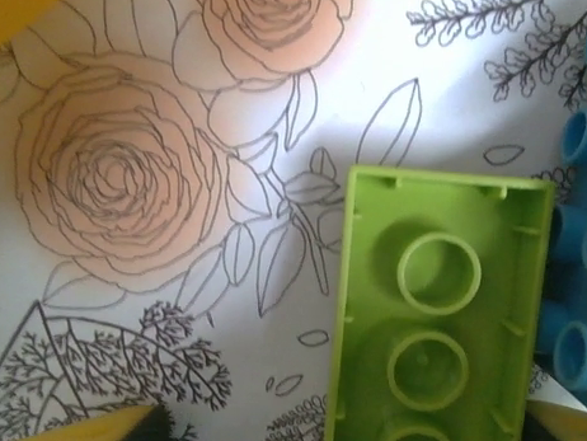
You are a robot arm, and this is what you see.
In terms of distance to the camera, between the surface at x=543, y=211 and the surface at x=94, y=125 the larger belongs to the surface at x=94, y=125.
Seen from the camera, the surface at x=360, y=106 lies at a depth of 9 centimeters.
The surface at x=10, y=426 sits 10 centimeters from the camera.
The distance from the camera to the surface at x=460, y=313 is 8 centimeters.
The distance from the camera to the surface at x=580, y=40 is 8 centimeters.
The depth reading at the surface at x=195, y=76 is 9 centimeters.
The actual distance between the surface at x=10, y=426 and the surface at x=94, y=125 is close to 6 centimeters.
